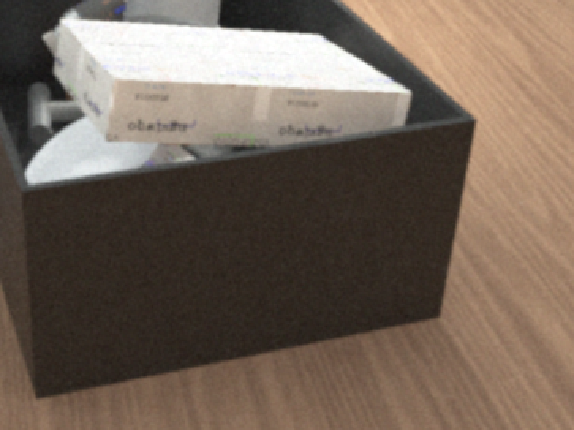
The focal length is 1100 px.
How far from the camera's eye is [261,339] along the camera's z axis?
3.360 ft

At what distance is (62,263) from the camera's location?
88.8 centimetres

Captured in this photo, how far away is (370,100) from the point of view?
1.000 metres

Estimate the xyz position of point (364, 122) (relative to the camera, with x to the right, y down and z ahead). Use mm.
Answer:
(69, -83, 1007)

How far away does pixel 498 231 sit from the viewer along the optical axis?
1234 millimetres

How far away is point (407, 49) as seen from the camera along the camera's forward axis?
160.7 centimetres

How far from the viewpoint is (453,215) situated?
3.386 ft

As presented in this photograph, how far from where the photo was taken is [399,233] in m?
1.018

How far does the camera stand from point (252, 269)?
3.192 ft

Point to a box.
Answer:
(220, 86)
